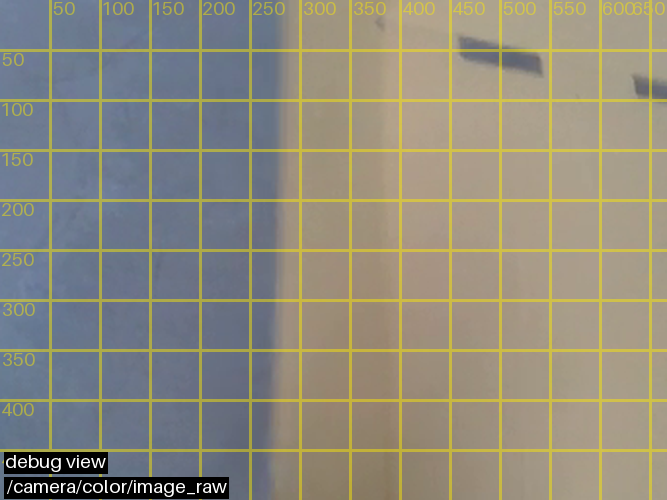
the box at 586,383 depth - 17.5cm
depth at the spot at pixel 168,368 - 19.5cm
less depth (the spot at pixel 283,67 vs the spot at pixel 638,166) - the spot at pixel 638,166
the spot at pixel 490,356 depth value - 17.5cm
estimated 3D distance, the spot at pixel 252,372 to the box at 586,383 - 8.2cm
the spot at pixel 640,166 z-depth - 19.5cm
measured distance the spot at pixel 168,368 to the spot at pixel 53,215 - 5.5cm
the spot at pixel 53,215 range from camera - 21.4cm
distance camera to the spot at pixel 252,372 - 19.3cm
